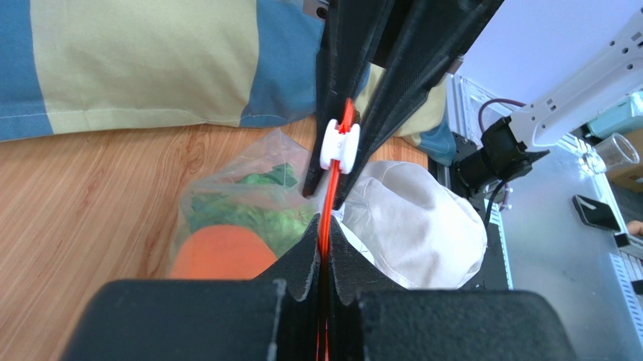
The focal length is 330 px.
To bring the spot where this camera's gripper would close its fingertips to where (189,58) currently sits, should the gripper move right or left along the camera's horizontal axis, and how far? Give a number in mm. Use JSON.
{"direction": "left", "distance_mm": 139}

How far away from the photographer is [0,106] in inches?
11.07

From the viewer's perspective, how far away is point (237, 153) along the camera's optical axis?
42.5cm

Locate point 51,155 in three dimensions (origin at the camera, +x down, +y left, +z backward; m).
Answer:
(-0.029, 0.282, -0.331)

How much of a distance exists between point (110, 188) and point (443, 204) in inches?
13.48

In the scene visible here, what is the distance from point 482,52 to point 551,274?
493 millimetres

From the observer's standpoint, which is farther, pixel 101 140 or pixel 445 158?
pixel 445 158

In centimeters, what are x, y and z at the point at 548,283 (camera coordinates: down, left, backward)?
(18.0, -40.1, -58.1)

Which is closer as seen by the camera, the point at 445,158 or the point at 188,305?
the point at 188,305

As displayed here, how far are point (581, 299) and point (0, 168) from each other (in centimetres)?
87.5

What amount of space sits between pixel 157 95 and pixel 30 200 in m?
0.155

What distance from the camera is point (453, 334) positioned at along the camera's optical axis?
0.031m

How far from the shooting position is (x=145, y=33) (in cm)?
30.5

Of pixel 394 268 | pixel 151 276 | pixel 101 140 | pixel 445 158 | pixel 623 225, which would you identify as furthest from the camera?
pixel 623 225

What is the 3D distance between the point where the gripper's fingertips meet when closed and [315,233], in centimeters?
2.7

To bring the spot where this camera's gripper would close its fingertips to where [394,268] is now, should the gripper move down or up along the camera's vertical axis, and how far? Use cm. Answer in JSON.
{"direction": "down", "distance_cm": 5.8}

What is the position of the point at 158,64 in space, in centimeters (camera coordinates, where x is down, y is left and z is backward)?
(-11.9, 16.7, -32.2)

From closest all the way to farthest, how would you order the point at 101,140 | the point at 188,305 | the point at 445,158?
the point at 188,305, the point at 101,140, the point at 445,158

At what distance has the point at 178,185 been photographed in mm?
375

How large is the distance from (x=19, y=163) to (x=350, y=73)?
1.221 ft

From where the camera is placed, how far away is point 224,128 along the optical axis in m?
0.436

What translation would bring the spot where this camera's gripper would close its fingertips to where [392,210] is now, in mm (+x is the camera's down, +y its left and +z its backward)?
(6, -62, -154)

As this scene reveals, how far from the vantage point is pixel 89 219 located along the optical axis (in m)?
0.321

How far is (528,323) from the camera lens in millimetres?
31

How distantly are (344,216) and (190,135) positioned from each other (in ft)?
0.762

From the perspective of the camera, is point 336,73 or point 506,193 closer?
point 336,73

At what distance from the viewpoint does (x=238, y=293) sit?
3.4cm
